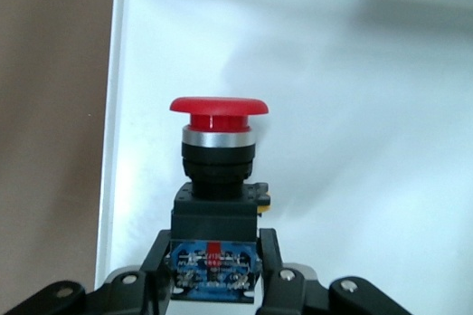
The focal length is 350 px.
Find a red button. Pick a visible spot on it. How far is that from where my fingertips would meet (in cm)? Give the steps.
Where the fingertips would meet: pixel (216, 247), depth ~ 16.4 cm
Red button: pixel (212, 114), depth ~ 13.6 cm
Forward = object depth - fingertip depth = 13.6 - 16.4 = -2.8 cm
Right of the fingertips ~ 0.0 cm
Down from the fingertips ~ -6.2 cm
Straight-line distance = sqrt(forward**2 + right**2 + down**2) = sqrt((-2.8)**2 + 0.0**2 + (-6.2)**2) = 6.8 cm
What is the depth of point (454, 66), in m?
0.21
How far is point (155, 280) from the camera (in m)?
0.12
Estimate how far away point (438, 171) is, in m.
0.23
